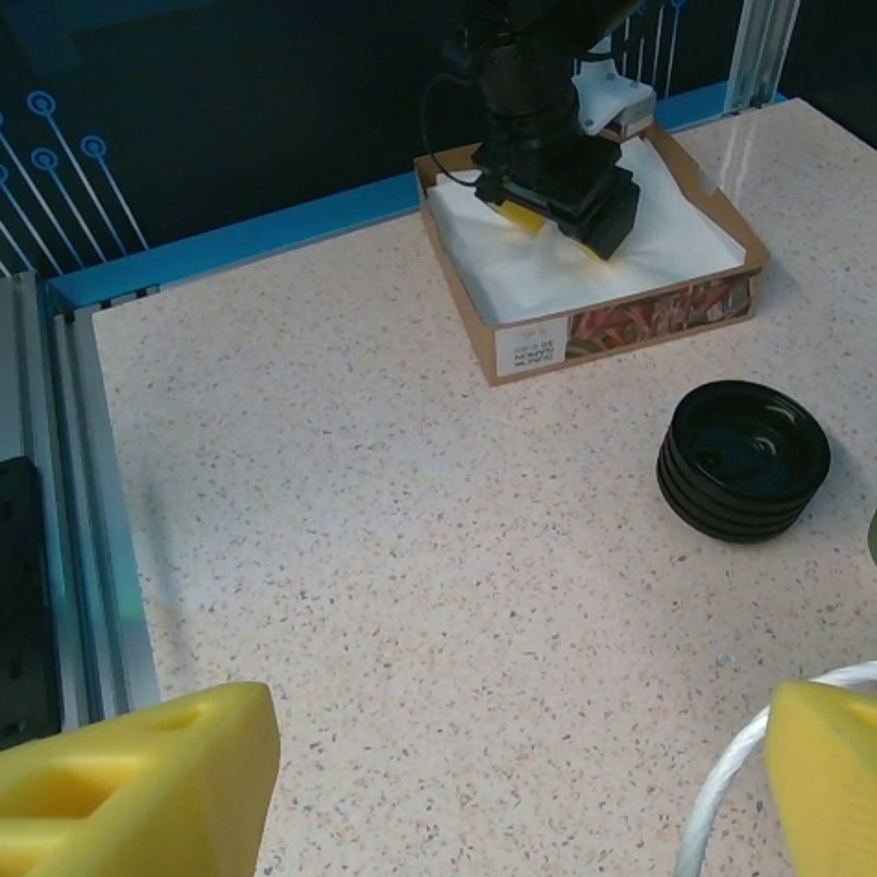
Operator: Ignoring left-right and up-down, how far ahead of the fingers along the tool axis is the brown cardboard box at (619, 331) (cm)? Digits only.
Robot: 43
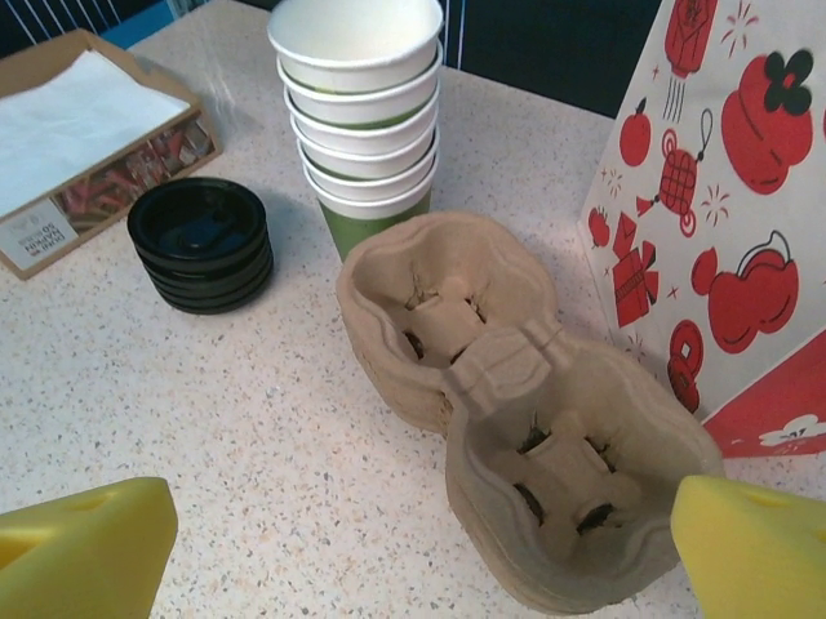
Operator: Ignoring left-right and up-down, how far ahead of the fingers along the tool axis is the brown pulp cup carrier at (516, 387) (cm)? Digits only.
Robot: 13
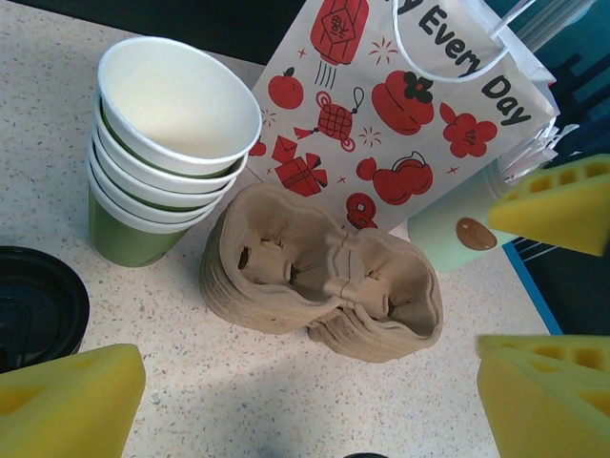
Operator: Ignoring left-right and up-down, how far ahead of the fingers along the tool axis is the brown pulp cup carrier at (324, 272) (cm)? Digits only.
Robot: 19
